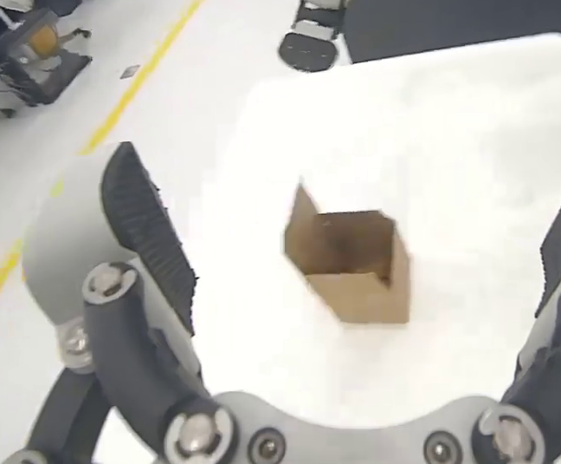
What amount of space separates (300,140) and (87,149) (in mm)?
1903

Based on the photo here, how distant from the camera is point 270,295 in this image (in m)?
0.557

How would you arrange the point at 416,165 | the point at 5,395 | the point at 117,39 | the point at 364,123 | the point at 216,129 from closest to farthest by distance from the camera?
the point at 416,165 → the point at 364,123 → the point at 5,395 → the point at 216,129 → the point at 117,39

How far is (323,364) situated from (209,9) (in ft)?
9.444

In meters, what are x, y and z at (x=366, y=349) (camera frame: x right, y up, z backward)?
(0.094, -0.127, -0.468)

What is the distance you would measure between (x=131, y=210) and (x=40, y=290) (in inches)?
0.94

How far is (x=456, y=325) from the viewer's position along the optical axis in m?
0.436

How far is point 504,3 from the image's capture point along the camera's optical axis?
103.9 cm

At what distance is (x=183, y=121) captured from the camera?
2070mm

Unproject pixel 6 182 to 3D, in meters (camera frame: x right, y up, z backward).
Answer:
(-1.448, 0.268, -2.394)

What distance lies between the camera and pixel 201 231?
66.9 cm

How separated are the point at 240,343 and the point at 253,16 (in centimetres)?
239.5

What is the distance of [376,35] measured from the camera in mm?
1248

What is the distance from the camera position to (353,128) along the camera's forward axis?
2.147 ft

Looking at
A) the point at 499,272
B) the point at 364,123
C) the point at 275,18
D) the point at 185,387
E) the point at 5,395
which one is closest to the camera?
the point at 185,387

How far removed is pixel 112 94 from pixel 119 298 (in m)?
2.743

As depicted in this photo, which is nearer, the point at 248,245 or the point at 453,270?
the point at 453,270

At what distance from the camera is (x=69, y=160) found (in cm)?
227.4

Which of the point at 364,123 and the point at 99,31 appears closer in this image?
the point at 364,123

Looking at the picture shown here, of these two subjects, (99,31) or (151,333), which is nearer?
(151,333)

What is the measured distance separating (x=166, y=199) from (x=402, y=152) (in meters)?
1.365

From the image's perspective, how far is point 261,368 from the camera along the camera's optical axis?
1.677 ft

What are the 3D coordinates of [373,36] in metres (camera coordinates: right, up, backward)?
(0.295, 0.632, -1.252)
